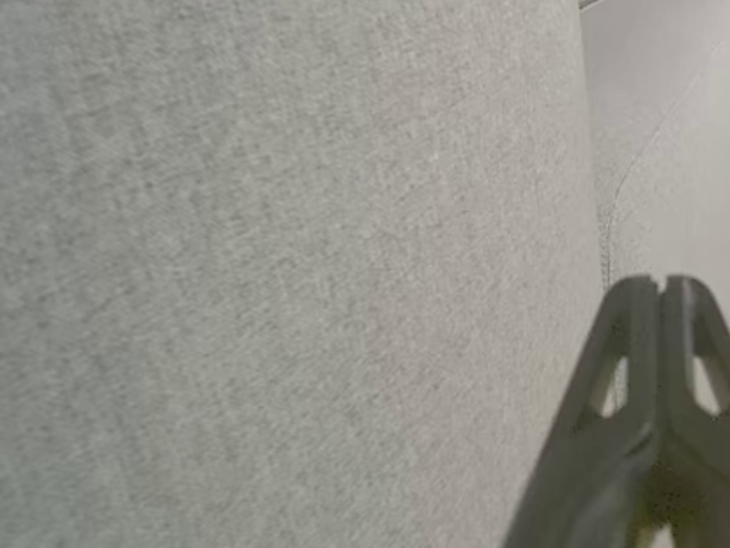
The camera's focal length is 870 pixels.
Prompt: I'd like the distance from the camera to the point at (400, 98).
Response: ~219 millimeters

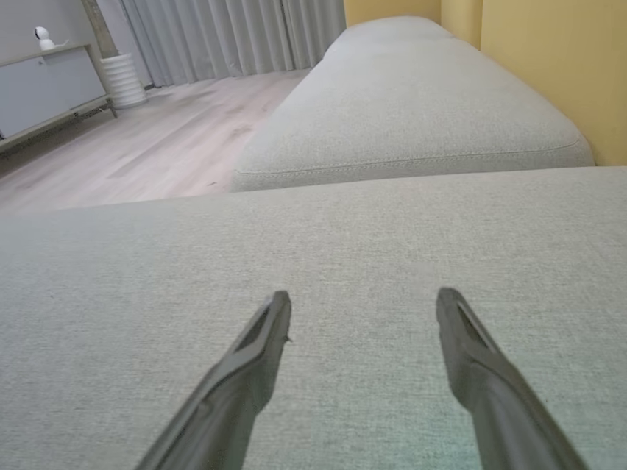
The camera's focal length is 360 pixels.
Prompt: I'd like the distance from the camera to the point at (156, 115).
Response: ~2727 millimeters

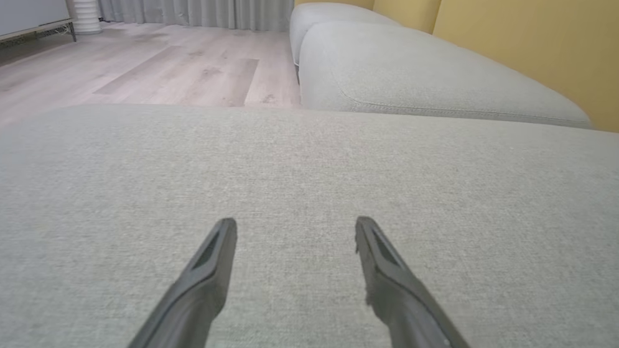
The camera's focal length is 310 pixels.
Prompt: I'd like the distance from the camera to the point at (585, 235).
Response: ~208 millimeters

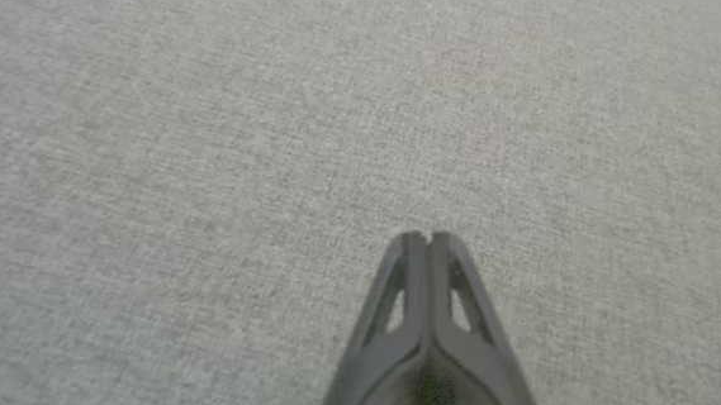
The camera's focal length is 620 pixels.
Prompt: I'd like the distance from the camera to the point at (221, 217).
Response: ~154 millimeters

